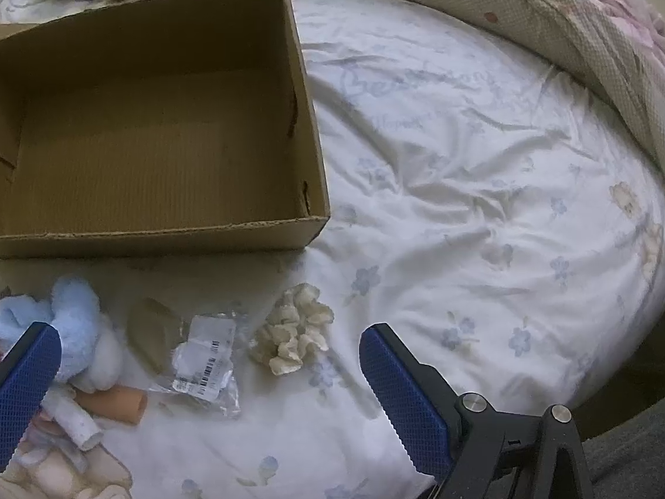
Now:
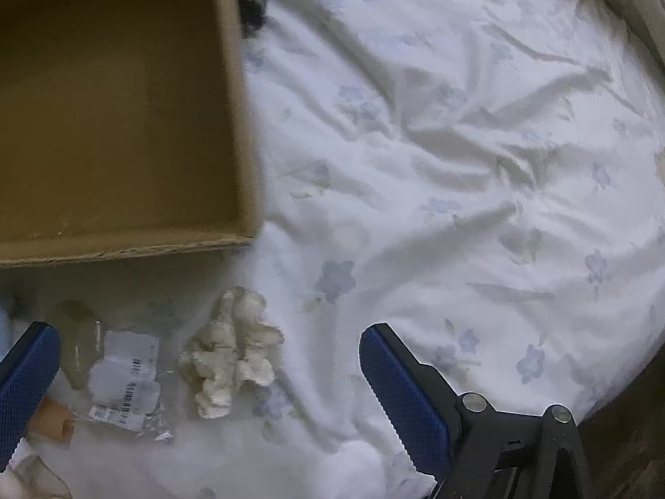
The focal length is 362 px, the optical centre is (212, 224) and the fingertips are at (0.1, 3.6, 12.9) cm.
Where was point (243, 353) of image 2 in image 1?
[304, 330]
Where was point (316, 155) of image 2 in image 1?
[345, 202]
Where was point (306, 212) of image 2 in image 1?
[340, 239]
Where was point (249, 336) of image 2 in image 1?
[308, 316]
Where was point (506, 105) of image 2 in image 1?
[479, 164]
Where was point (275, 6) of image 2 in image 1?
[313, 98]
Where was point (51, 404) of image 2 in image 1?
[123, 389]
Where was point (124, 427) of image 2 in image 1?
[201, 398]
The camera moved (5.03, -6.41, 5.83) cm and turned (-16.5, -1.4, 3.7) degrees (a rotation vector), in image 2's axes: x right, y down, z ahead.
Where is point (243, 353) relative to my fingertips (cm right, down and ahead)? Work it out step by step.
Match in image 1: (304, 330)
Lens distortion: small
Without the rotation = (304, 330) rotated by (16.5, 1.4, -3.7) degrees = (313, 217)
Disparity in y = 217 - 353 = -136 px
Pixels from centre = 217 - 224 = -7 px
Depth = (focal length · move down - pixels from centre · move ahead) / disparity = (362 · (-6.41) - (-7) · 5.83) / (-136) = (-2320.42 - (-40.81)) / (-136) = -2279.61 / (-136) = 16.8 cm
Right of the camera ≈ 1.5 cm
Down from the camera ≈ 6.3 cm
From the fingertips = (right, down, depth) - fingertips = (1.5, 6.3, 16.8) - (0.1, 3.6, 12.9) = (1.4, 2.7, 3.9) cm
Would closing now pinch that exact spot? no
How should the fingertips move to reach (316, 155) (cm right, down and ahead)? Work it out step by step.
Match in image 1: (345, 202)
Lens distortion: small
Without the rotation = (345, 202) rotated by (16.5, 1.4, -3.7) degrees = (359, 82)
Disparity in y = 82 - 155 = -73 px
Pixels from centre = 82 - 224 = -142 px
Depth = (focal length · move down - pixels from centre · move ahead) / disparity = (362 · (-6.41) - (-142) · 5.83) / (-73) = (-2320.42 - (-827.86)) / (-73) = -1492.56 / (-73) = 20.4 cm
Right of the camera ≈ 6.2 cm
Down from the camera ≈ -4.1 cm
From the fingertips = (right, down, depth) - fingertips = (6.2, -4.1, 20.4) - (0.1, 3.6, 12.9) = (6.1, -7.7, 7.5) cm
Would closing now pinch that exact spot? no
